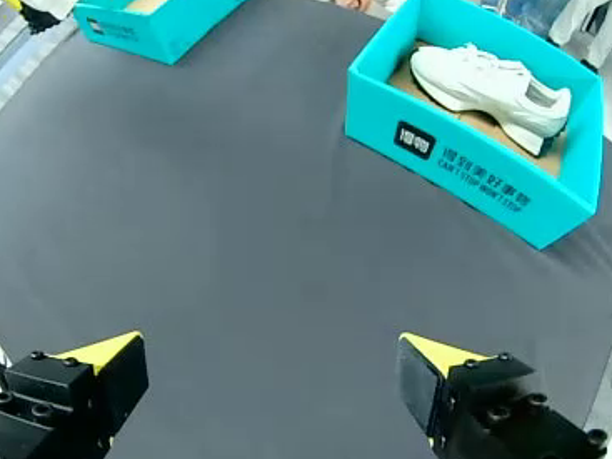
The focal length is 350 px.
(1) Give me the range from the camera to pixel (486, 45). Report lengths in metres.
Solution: 0.522 metres
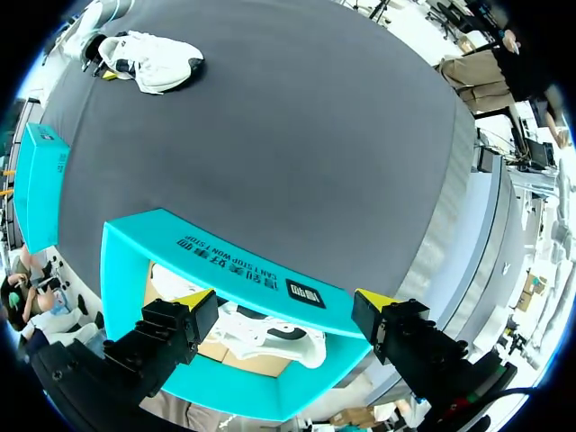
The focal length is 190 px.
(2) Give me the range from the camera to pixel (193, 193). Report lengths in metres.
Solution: 0.279 metres
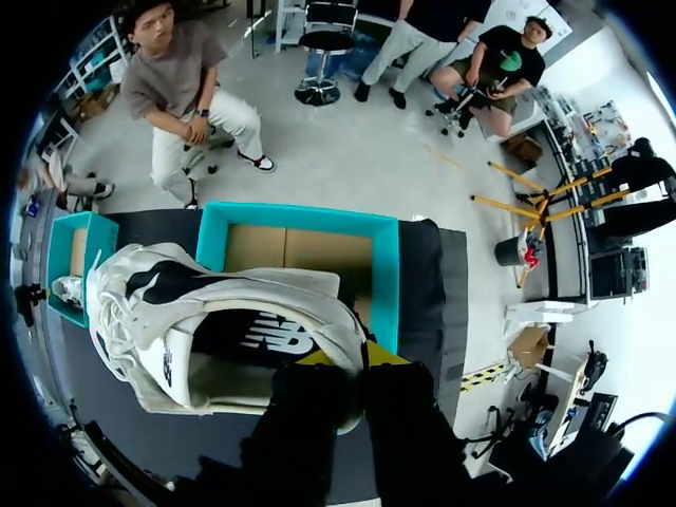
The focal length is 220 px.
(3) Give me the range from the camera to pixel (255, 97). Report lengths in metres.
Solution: 1.306 metres
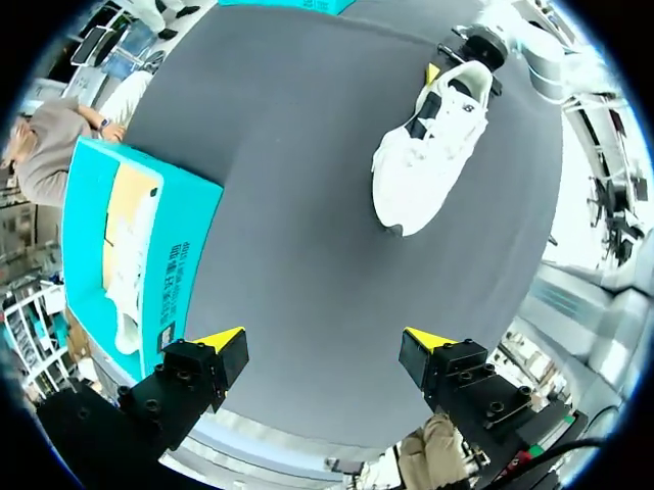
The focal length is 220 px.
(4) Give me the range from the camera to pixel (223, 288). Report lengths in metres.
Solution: 0.325 metres
